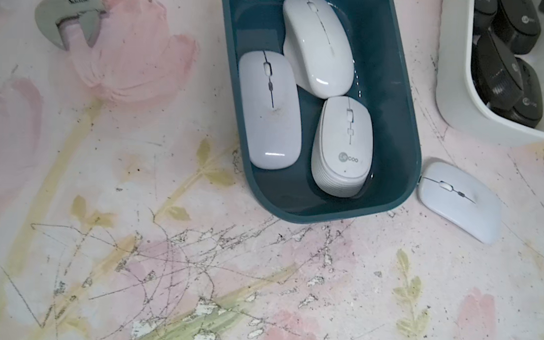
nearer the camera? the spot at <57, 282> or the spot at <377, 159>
spot at <57, 282>
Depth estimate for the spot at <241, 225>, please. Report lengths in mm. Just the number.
318
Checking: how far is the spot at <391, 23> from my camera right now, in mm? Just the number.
325
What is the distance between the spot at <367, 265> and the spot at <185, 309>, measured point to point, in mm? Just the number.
182
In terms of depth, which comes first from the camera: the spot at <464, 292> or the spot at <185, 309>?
spot at <185, 309>
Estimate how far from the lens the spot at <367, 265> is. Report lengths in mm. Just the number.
334
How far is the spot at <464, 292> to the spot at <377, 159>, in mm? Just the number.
175
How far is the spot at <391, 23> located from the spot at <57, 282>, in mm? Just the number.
367
